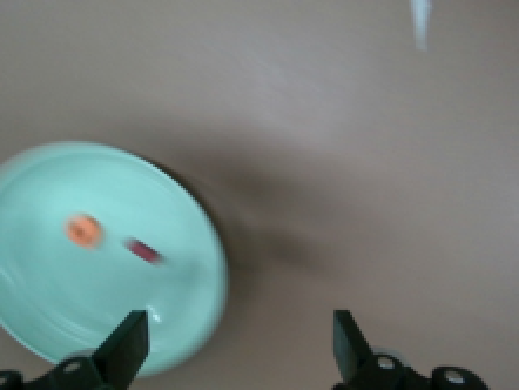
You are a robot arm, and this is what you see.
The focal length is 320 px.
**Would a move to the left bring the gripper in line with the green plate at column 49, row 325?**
yes

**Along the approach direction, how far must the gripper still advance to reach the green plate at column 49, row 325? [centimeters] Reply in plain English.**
Looks like 10.5 cm.

